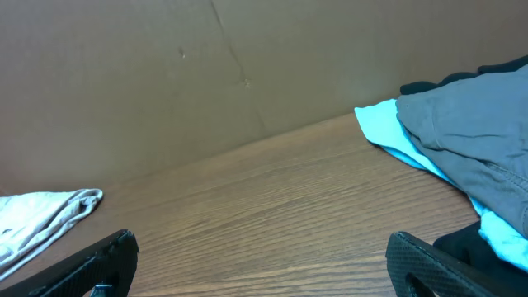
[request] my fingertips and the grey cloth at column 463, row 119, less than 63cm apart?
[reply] yes
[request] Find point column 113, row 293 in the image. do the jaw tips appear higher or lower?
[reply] higher
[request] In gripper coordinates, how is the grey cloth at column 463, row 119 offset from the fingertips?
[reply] right: 25.4cm, down: 3.6cm, forward: 25.1cm
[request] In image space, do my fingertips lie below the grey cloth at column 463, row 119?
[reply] yes
